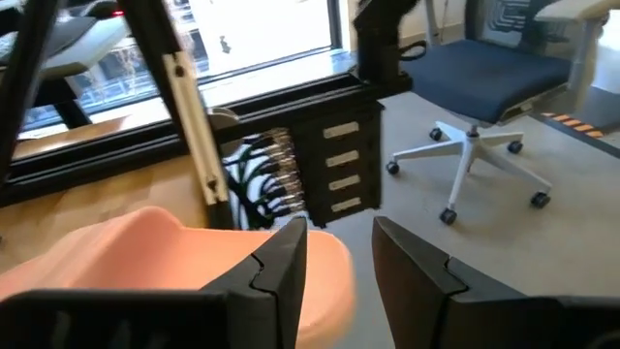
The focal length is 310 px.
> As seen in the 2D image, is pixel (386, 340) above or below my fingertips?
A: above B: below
B
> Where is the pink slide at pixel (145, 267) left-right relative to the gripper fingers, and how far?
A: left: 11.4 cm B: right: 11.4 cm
A
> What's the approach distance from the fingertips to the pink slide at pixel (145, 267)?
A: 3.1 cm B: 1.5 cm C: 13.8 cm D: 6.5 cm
D
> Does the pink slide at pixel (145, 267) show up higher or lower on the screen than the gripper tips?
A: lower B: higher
A
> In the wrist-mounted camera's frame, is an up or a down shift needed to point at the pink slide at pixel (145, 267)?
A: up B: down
B
